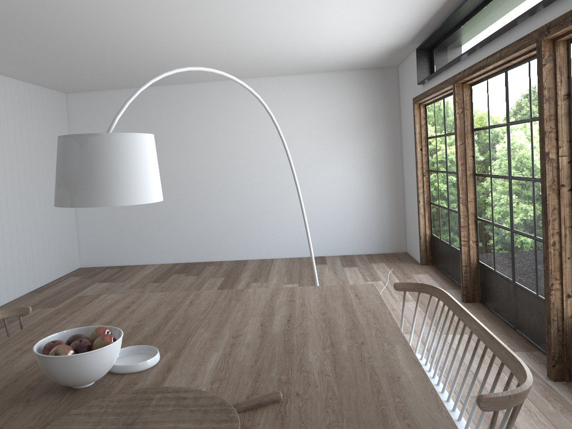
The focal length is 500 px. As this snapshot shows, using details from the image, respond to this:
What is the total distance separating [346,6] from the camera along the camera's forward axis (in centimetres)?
432

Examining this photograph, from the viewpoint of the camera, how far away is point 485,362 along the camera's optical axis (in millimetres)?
3683

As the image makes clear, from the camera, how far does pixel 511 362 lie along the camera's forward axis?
1768 millimetres

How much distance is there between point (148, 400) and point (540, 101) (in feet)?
9.54

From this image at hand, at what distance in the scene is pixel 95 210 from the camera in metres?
7.92

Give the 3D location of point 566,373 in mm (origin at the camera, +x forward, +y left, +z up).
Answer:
(3337, -1787, -1010)

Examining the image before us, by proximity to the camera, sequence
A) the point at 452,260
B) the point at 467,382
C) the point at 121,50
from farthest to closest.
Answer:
the point at 452,260 > the point at 121,50 > the point at 467,382

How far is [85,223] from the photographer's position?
7946 mm

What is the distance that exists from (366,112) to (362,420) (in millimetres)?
6550

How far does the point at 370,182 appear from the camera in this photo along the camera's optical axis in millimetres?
7725

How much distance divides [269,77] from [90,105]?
2.90 meters

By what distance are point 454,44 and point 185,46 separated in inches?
112

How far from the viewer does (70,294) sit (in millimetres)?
6257

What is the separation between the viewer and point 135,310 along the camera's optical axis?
2.76 m

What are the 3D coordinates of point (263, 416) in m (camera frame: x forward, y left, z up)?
(1.55, 0.07, -0.61)

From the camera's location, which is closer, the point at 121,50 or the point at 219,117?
the point at 121,50

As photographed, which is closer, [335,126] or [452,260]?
[452,260]

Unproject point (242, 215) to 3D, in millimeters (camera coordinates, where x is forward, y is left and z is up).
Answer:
(7845, 686, -17)

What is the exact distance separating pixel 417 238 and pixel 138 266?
4272 mm

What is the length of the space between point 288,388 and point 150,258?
6617mm

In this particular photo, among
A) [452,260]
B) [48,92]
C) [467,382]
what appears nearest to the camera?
[467,382]

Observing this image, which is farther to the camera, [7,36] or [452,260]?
[452,260]

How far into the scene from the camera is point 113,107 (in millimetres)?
7726
